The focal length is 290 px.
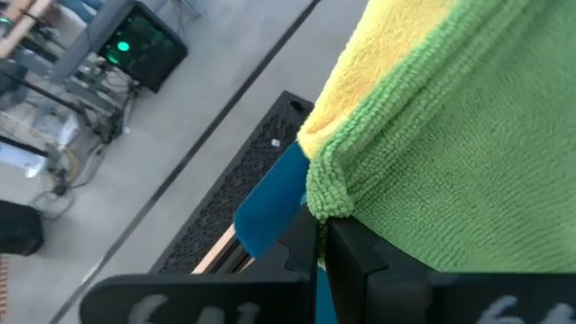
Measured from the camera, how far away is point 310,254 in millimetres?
66

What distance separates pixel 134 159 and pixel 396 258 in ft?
7.60

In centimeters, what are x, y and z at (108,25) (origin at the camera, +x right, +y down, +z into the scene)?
(-121.1, -92.6, 191.3)

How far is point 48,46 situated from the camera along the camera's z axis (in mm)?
2249

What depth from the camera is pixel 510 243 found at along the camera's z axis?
0.11m

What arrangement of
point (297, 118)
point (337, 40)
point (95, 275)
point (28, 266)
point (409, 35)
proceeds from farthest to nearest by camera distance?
point (28, 266) > point (95, 275) > point (337, 40) > point (297, 118) > point (409, 35)

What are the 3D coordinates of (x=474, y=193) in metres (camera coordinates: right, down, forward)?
(0.072, 0.011, 0.113)

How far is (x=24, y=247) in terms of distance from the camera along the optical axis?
7.318 feet

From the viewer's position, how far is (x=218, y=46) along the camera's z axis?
209.2 centimetres

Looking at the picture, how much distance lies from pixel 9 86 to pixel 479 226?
337.4 cm

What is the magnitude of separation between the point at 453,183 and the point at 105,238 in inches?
87.49

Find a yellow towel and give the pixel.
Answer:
(396,54)

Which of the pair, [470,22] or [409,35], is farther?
[409,35]

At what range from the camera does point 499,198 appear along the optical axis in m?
0.11

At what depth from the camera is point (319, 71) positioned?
58.41 inches

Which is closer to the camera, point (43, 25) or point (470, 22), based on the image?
point (470, 22)

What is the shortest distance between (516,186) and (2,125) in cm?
352.6

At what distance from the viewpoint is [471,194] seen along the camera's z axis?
113 millimetres
